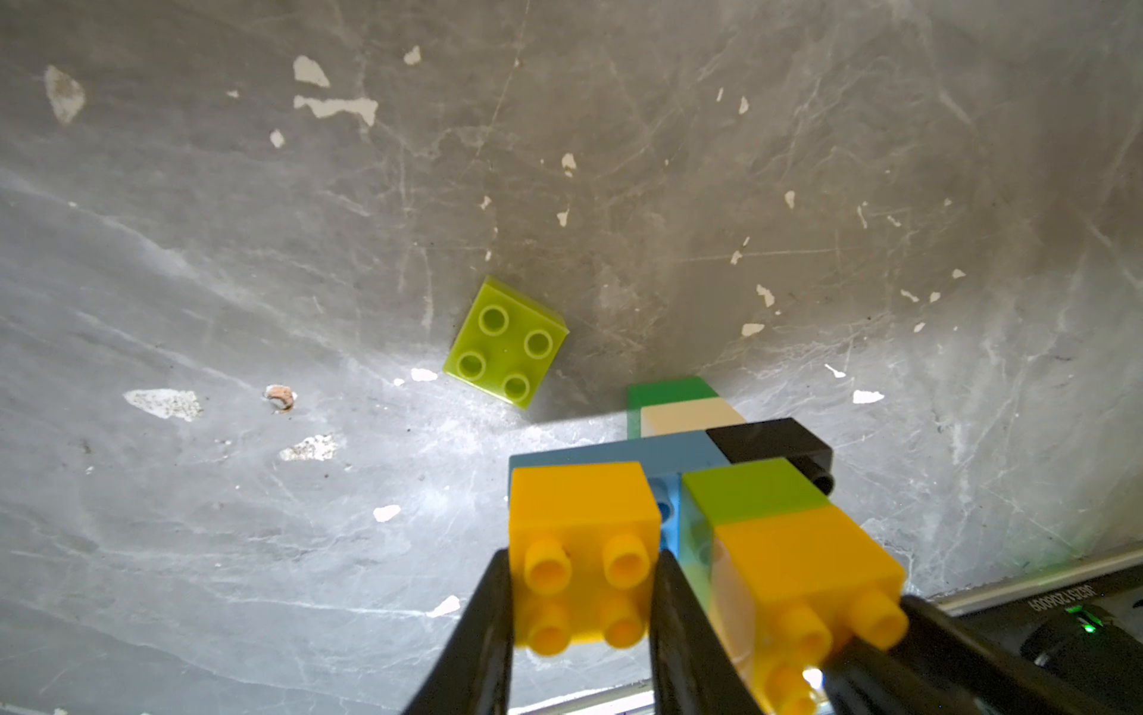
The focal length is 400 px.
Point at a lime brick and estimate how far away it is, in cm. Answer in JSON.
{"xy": [514, 333], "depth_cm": 13.2}
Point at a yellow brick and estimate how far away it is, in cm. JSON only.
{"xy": [585, 519], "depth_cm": 8.5}
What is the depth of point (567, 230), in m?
0.14
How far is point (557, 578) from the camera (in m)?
0.08
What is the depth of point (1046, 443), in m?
0.21
